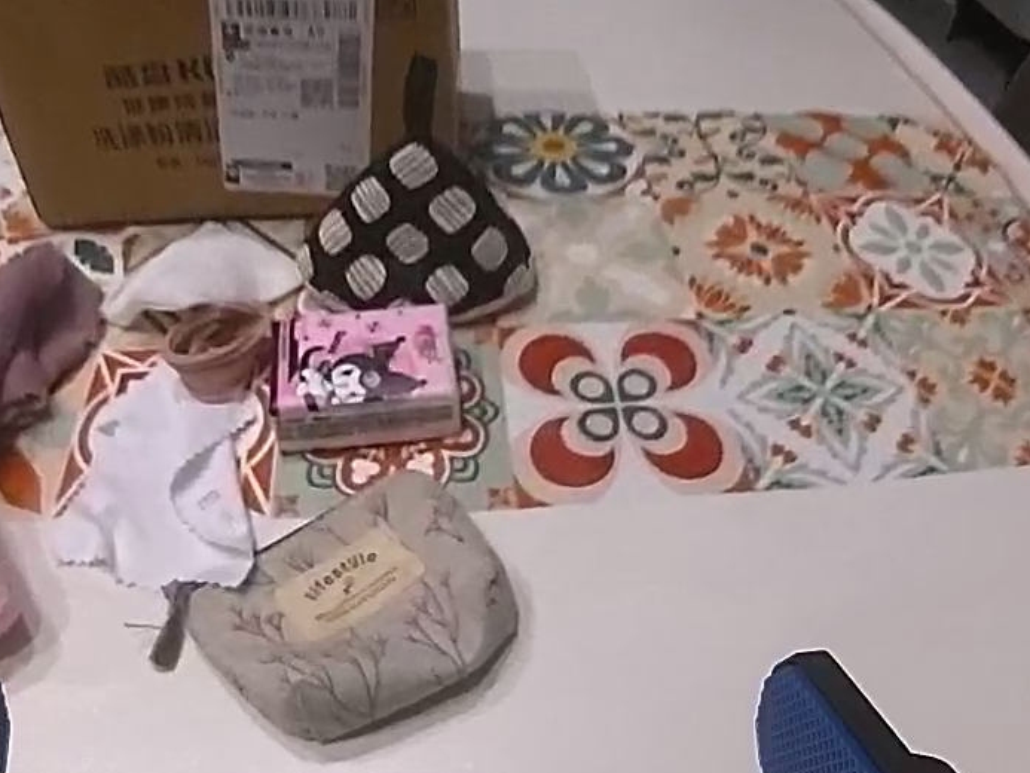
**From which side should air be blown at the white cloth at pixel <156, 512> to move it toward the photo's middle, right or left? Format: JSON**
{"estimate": "left"}

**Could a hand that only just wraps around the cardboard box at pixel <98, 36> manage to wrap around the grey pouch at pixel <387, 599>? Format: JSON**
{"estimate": "yes"}

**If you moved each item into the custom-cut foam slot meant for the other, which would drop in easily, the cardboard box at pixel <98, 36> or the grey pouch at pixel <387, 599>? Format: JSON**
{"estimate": "the grey pouch"}

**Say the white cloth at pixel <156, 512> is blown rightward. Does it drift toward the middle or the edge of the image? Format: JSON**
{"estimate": "the middle"}

